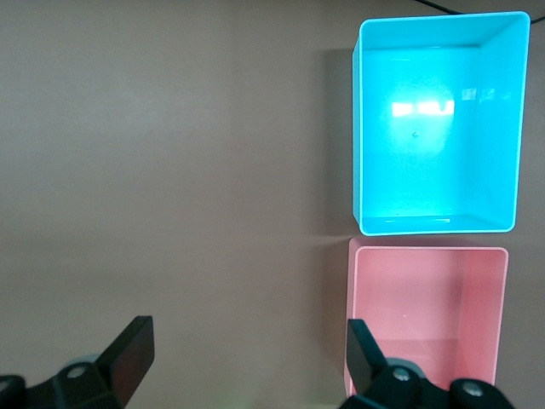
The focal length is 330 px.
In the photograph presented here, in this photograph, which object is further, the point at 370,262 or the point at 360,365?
the point at 370,262

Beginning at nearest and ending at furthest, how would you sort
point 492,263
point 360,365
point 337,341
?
point 360,365 → point 492,263 → point 337,341

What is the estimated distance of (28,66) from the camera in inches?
23.69

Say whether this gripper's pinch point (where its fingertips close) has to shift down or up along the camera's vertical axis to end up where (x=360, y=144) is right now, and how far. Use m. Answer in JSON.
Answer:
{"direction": "up", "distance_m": 0.156}

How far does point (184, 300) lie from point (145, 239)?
144mm

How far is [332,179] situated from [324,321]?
28.0 cm

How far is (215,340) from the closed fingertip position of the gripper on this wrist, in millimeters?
552

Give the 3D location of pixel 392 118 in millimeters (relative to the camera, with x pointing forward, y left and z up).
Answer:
(590, -213, 158)

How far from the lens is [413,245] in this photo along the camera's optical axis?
1.797ft

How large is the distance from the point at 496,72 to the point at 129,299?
78.1 cm

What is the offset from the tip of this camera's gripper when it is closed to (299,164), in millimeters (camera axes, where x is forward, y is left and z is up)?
(445, -56, 135)

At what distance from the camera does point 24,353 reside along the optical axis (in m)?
0.681

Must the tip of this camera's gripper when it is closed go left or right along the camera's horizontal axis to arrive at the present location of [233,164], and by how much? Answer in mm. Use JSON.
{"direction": "left", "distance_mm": 65}

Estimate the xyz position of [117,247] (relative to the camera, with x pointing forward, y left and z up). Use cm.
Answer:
(64.3, 30.7, -8.2)

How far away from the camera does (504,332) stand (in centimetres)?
63.7

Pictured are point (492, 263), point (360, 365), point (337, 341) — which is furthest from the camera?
point (337, 341)

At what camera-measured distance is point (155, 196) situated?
2.055ft

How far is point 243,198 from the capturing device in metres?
0.621

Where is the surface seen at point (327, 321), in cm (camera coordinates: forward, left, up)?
(64.8, -10.4, -22.8)

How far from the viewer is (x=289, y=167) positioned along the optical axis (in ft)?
2.002

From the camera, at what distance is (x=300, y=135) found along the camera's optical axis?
0.601m

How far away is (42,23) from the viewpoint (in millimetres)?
591

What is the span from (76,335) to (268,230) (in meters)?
0.456

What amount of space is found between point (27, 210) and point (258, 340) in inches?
20.52

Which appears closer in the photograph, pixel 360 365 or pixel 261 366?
pixel 360 365

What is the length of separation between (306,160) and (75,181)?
1.457ft

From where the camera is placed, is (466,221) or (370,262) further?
(370,262)
